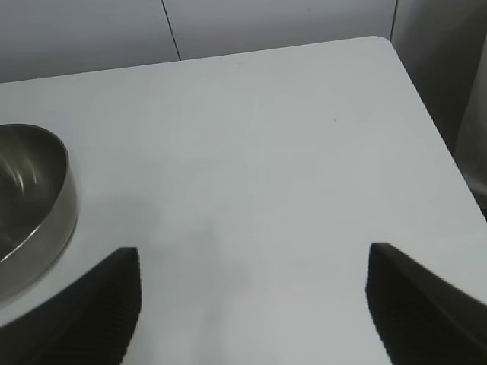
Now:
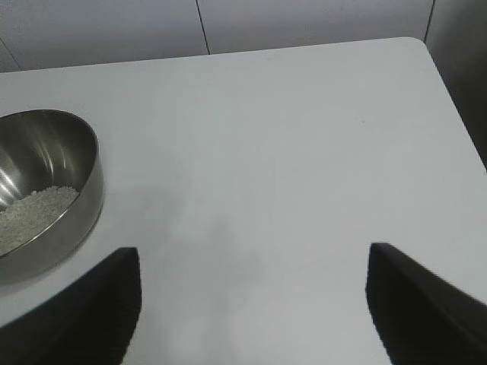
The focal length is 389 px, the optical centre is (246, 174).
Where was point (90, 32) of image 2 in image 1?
[56, 42]
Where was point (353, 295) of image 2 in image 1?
[337, 292]
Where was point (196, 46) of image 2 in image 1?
[168, 52]
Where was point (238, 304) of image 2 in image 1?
[223, 310]
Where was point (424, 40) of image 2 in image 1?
[389, 39]
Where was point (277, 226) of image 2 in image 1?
[258, 228]
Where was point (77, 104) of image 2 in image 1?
[46, 117]
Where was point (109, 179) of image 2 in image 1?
[82, 191]
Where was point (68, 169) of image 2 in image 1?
[38, 184]
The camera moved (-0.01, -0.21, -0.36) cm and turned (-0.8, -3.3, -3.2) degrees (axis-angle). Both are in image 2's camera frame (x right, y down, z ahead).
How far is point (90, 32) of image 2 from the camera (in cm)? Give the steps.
In image 1: (56, 42)
Lens distortion: small
Corrected for the turn = (56, 42) rotated by (0.8, 3.3, 3.2) degrees = (90, 30)
Shift in y = 30 - 32 = -2 px, too small to triangulate
Depth ~ 69.7 cm
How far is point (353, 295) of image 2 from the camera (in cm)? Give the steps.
In image 1: (337, 292)
Lens distortion: small
Corrected for the turn = (337, 292) rotated by (0.8, 3.3, 3.2) degrees = (354, 293)
Shift in y = 293 - 295 = -2 px, too small to triangulate
Depth ~ 34.4 cm
